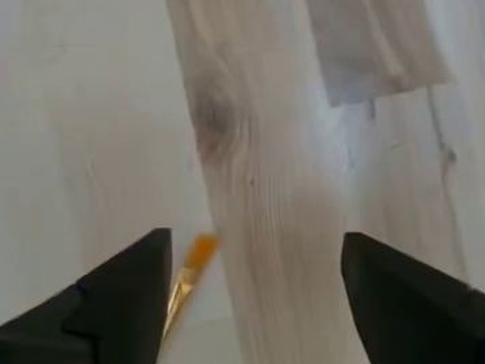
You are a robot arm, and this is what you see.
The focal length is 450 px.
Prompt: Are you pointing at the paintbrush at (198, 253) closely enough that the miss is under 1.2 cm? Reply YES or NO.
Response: NO

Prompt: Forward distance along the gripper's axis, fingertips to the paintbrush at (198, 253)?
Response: 1.2 in

